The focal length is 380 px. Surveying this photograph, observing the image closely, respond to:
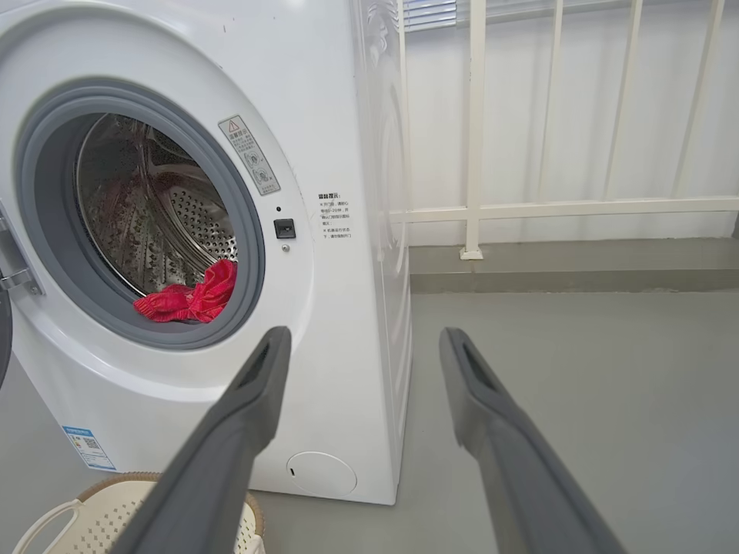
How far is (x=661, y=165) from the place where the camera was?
1.08 m

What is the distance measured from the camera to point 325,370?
44.6cm

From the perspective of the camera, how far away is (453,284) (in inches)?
44.18

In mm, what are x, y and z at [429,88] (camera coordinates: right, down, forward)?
(168, -536, 1068)

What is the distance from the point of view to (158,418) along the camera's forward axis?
0.54m

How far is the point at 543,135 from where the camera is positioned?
3.550 ft

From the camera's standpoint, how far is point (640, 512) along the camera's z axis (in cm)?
51.9

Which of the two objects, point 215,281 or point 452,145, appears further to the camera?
point 452,145

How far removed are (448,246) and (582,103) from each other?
547 mm

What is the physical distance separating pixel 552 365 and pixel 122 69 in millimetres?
874

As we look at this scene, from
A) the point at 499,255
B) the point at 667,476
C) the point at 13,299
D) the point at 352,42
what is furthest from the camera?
the point at 499,255

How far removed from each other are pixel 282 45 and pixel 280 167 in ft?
0.34

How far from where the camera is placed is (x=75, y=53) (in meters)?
0.34

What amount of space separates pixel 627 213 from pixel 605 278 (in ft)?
0.74

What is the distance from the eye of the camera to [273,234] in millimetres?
402

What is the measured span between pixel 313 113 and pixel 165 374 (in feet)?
1.38

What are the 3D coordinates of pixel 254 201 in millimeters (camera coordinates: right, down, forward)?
(-121, -78, 388)

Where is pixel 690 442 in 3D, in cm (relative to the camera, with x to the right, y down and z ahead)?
(51.8, 26.8, 60.7)

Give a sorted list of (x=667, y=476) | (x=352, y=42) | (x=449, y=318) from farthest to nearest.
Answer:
(x=449, y=318)
(x=667, y=476)
(x=352, y=42)

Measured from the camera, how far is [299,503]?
57.5 centimetres

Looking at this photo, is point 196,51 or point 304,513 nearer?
point 196,51

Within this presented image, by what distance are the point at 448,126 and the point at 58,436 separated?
1.24m
